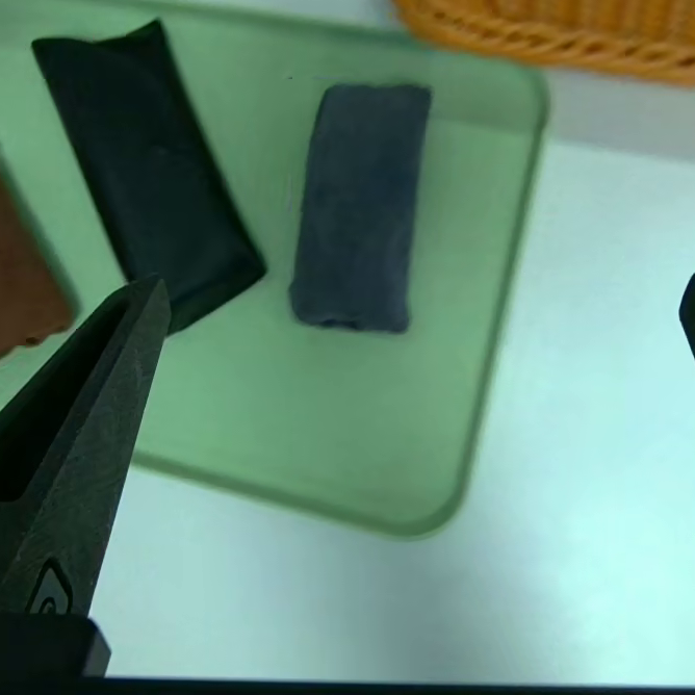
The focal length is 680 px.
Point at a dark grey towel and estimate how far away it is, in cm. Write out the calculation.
Location: (365, 150)
Endpoints: (347, 328), (371, 87)
Span in the image = √((371 − 347)² + (328 − 87)²) = 242 px
Physical span ≈ 12.2 cm
Distance from the camera = focal length × physical span ÷ span in the image = 680 × 12.2 ÷ 242 = 34.3 cm
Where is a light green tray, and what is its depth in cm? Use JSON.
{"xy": [310, 417], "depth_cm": 38.5}
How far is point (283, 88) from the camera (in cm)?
39.2
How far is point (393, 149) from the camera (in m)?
0.33
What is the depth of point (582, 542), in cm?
35.9
